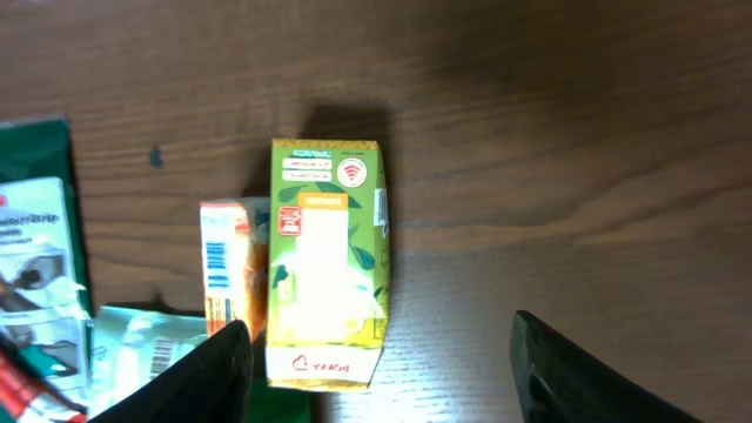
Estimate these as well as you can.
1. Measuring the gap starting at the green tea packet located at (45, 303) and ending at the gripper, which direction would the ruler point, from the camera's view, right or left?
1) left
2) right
2
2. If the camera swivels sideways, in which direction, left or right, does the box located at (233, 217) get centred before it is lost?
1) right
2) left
2
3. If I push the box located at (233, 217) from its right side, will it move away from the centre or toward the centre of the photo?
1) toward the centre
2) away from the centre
2
